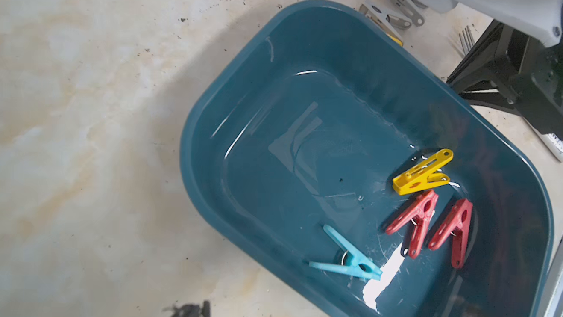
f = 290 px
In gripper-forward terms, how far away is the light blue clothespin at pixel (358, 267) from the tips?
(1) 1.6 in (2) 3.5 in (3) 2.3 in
2
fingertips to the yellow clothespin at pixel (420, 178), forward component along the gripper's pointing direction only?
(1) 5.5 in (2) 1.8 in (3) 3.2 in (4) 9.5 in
1
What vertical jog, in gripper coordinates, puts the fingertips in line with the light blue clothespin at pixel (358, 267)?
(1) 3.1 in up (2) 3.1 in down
2
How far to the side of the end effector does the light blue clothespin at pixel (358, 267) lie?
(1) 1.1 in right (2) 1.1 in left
1
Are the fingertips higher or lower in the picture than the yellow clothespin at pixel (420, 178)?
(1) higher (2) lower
2
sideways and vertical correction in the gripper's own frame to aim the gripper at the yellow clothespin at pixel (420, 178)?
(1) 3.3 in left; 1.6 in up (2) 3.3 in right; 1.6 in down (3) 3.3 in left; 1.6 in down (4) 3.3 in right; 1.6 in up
2
